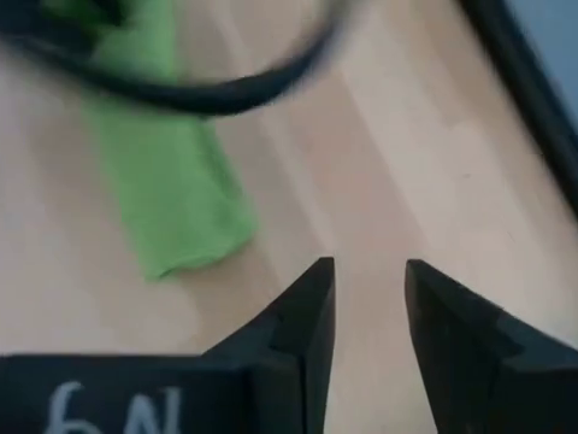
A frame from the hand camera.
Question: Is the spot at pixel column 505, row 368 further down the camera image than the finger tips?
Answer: yes

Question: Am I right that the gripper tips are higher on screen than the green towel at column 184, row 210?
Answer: no

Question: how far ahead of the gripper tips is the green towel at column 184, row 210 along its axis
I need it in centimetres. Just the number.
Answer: 12.0

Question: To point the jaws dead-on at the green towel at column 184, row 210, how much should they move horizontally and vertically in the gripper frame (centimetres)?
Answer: 9.7 to the left, 2.1 down

